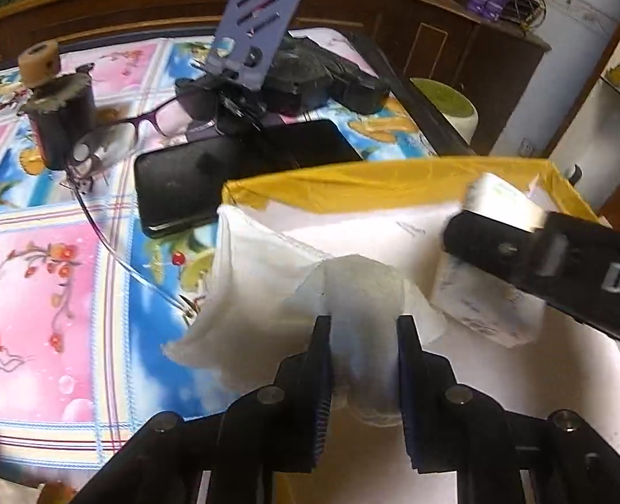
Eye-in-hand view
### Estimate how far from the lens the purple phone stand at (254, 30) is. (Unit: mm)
I'd estimate 209 mm.

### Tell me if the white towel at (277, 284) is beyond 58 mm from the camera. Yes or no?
yes

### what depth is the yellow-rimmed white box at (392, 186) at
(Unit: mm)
The depth is 204 mm.

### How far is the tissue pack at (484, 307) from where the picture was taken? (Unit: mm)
Close to 133 mm.

